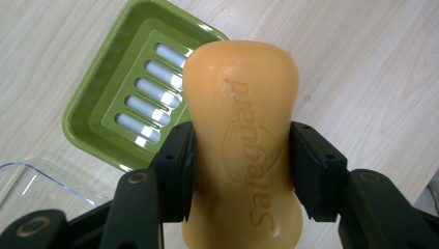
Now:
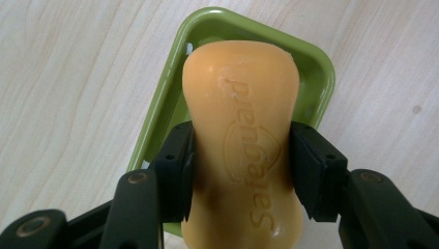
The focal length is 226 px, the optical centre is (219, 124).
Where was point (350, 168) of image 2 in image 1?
hidden
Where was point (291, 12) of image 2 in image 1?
[220, 12]
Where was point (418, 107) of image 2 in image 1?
[308, 96]
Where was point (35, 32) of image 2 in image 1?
out of view
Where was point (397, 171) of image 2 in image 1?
hidden
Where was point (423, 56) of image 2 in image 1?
[314, 59]
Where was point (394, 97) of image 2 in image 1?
hidden
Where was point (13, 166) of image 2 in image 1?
out of view
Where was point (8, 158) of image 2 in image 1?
out of view
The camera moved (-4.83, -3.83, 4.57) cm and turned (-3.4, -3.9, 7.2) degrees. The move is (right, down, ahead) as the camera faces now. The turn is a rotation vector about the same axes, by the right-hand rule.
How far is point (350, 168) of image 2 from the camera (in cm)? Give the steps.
In image 1: hidden, so can't triangulate
Depth by eye ≈ 16.4 cm
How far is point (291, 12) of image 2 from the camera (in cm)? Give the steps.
In image 1: (220, 12)
Lens distortion: small
Corrected for the turn = (220, 12) rotated by (3.4, 3.9, -7.2) degrees = (220, -5)
Parallax in x = 220 - 291 = -71 px
Pixels from centre = 220 - 219 = 1 px
Depth = (focal length · move right - pixels from centre · move ahead) / parallax = (226 · (-4.83) - 1 · 4.57) / (-71) = (-1091.58 - 4.57) / (-71) = -1096.15 / (-71) = 15.4 cm
